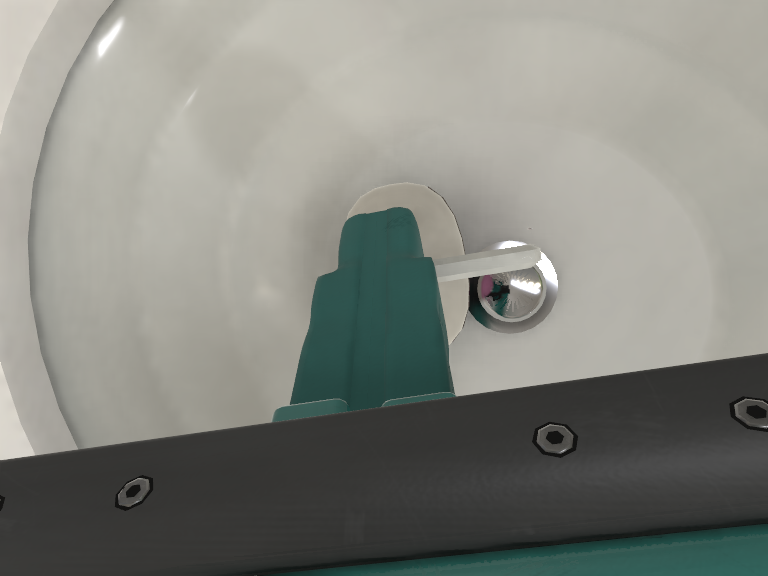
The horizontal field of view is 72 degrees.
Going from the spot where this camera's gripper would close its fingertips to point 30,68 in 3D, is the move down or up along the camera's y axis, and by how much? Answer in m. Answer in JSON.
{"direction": "up", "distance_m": 0.067}

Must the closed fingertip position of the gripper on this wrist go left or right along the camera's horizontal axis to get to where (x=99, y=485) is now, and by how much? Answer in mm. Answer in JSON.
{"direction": "left", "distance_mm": 36}

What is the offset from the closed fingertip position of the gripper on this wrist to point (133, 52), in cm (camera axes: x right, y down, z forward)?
(-10.7, -8.7, 7.3)

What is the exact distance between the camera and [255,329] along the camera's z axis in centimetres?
29.7

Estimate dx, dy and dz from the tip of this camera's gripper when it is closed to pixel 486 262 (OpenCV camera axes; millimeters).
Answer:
(30, 6, 4)

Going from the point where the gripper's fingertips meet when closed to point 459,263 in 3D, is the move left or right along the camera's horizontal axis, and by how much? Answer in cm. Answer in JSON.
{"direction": "right", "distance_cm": 2.2}

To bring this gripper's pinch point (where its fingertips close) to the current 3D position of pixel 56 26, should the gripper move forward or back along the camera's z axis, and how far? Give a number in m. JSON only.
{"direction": "forward", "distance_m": 0.040}

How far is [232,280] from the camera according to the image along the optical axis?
0.293m

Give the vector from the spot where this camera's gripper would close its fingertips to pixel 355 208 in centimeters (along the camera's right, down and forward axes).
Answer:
(-1.1, -1.8, 5.7)

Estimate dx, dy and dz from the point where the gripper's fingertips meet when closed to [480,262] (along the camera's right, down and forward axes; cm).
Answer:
(2.8, 0.6, 0.4)

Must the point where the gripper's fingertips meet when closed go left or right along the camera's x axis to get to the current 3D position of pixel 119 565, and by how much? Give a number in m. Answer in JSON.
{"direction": "left", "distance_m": 0.029}

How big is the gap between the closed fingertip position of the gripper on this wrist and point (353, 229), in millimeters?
16

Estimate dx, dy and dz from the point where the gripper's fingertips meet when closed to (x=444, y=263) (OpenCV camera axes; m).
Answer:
(0.018, 0.006, 0.005)

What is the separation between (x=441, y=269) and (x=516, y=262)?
2.2 cm

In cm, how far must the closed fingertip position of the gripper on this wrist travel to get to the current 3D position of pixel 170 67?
15.7

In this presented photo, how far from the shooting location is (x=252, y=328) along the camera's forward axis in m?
0.297

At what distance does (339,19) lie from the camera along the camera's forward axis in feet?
0.848

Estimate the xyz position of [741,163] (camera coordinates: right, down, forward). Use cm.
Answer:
(18.0, -6.3, 26.6)
